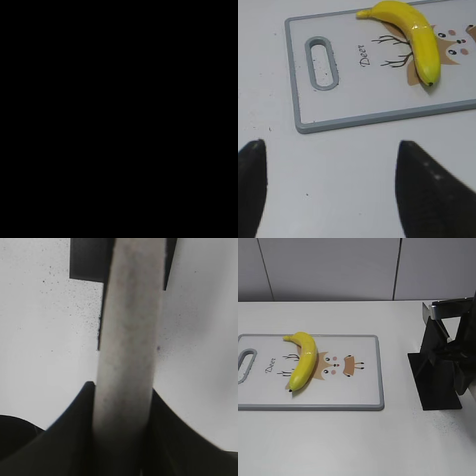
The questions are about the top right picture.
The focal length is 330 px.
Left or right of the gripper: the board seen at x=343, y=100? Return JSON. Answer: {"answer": "right"}
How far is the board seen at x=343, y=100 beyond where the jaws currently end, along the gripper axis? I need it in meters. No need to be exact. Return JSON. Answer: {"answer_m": 0.30}
